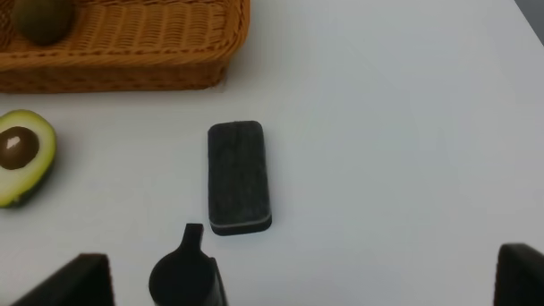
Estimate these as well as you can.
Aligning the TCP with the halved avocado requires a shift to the left.
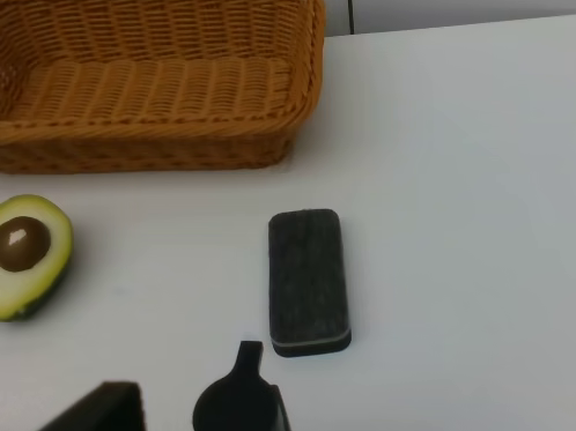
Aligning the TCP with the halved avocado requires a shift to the left.
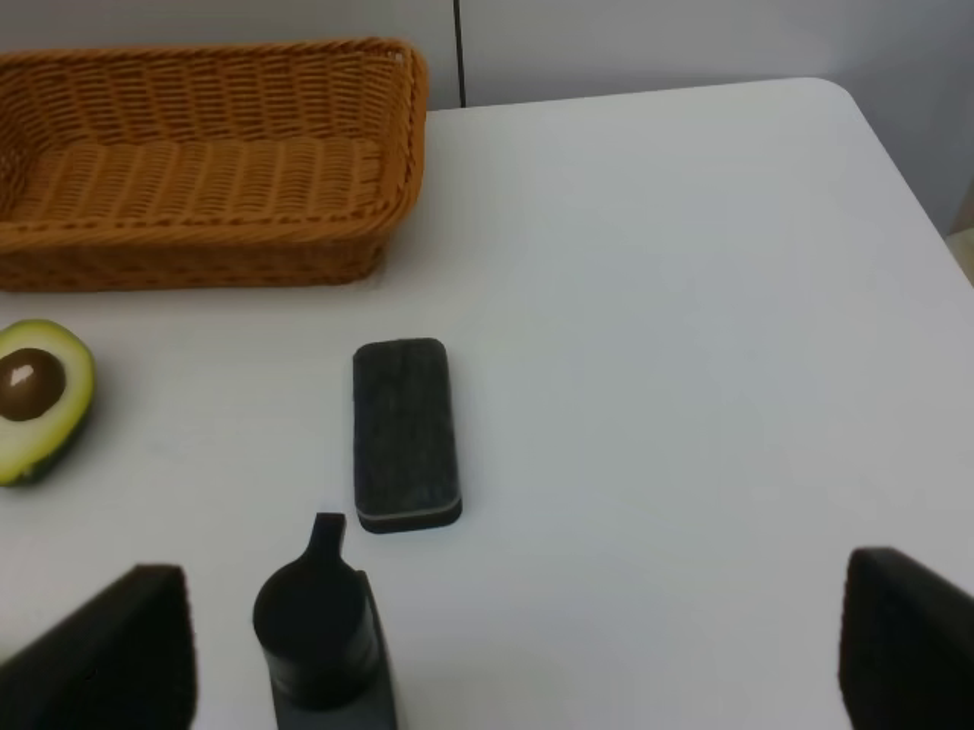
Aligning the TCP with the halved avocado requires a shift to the left.
